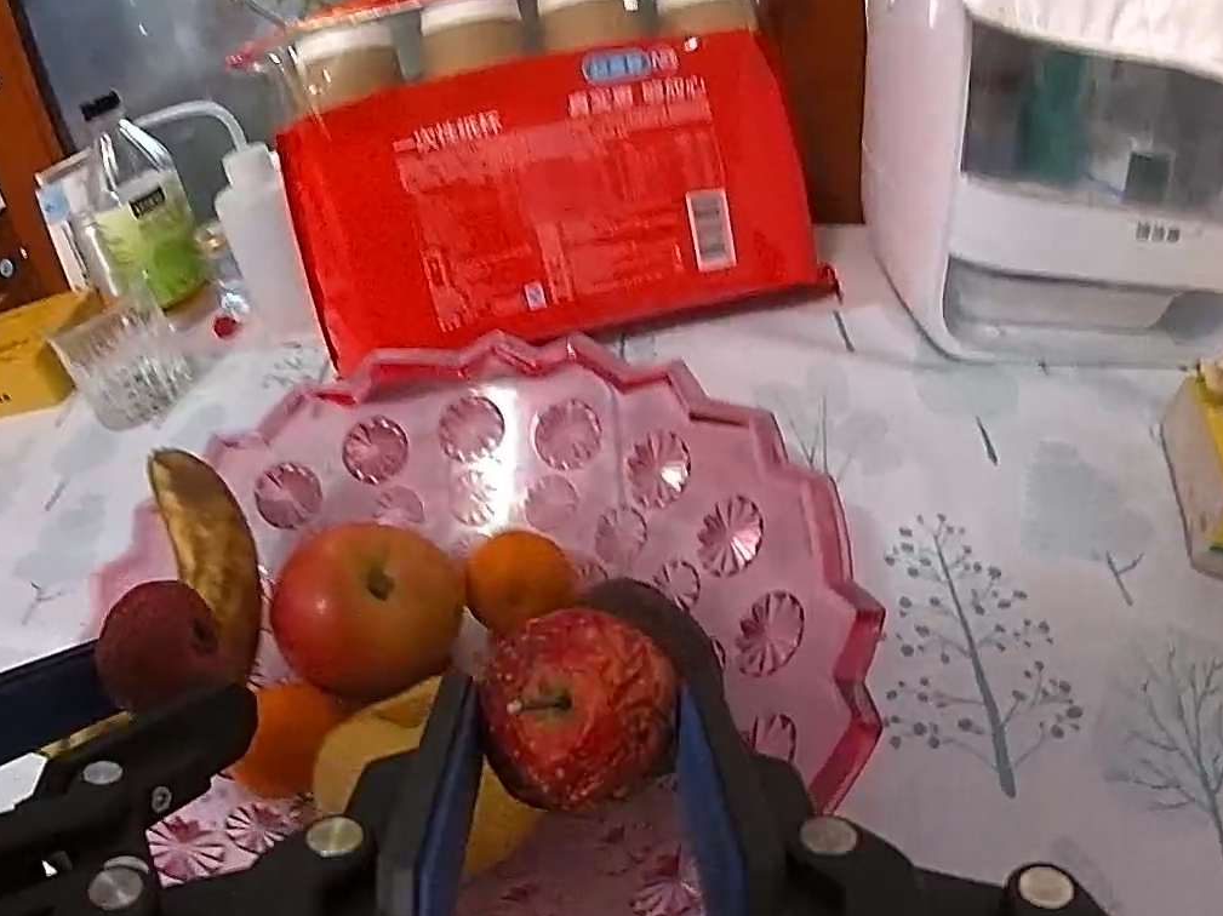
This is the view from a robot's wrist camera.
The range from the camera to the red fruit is 105 millimeters.
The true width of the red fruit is 31 millimeters.
